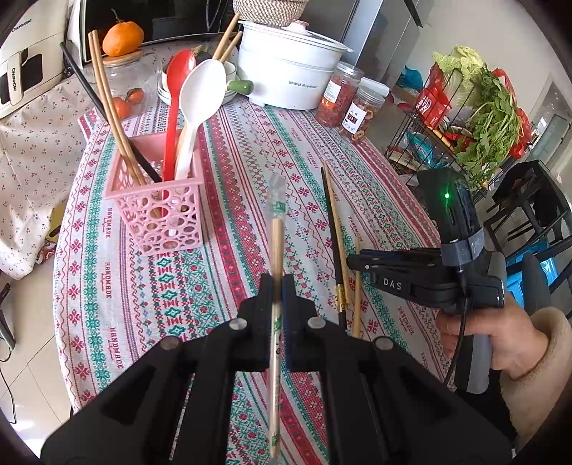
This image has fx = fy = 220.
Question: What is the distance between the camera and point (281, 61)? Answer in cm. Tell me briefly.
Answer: That's 32.2 centimetres.

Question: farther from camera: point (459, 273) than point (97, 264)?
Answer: Nope.

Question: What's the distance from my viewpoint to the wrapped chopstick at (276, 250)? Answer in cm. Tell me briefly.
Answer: That's 13.0 centimetres.

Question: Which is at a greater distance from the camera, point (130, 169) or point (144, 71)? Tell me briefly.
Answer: I'd go with point (144, 71).

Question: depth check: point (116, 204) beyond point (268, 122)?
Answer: Nope.

